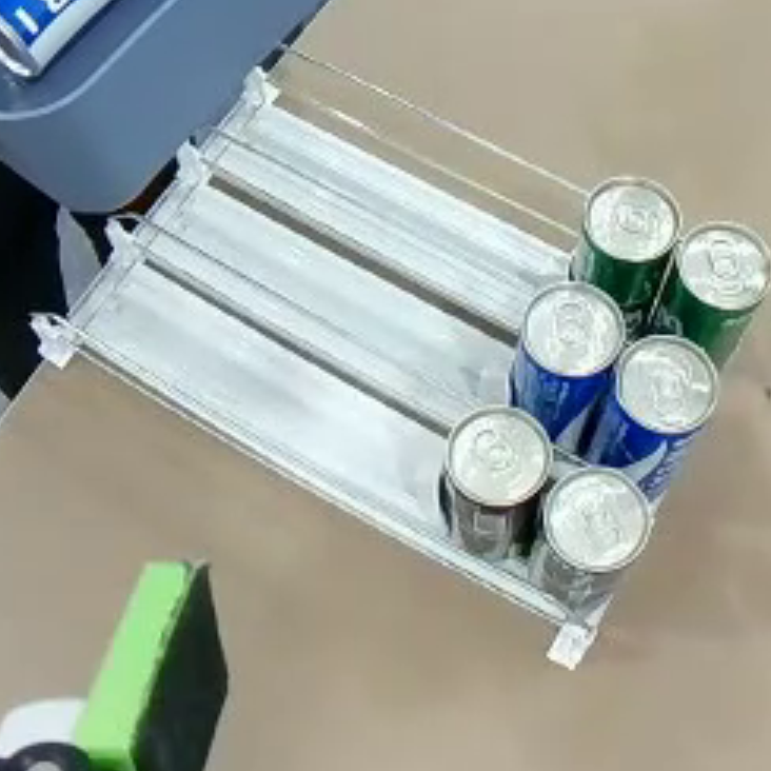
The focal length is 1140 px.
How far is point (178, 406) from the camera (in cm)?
66.6
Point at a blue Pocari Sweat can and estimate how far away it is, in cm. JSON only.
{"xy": [661, 396], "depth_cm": 54.5}
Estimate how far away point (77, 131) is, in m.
0.455
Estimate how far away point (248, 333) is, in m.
0.691
